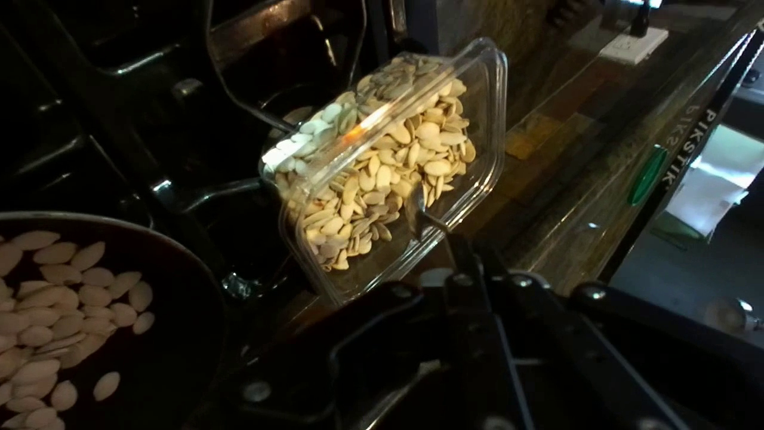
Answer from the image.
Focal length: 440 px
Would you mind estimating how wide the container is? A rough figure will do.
178 millimetres
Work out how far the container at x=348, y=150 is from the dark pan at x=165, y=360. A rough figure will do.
Best guess: 178 millimetres.
